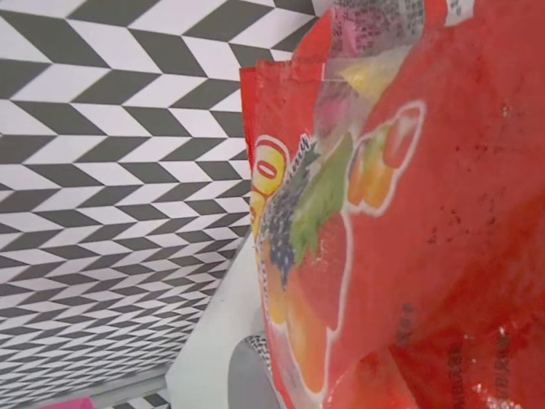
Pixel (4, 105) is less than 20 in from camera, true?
yes
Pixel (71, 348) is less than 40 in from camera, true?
yes
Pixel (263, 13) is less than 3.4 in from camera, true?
no
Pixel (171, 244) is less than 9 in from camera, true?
no
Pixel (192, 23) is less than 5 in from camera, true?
no
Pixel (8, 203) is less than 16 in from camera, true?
yes
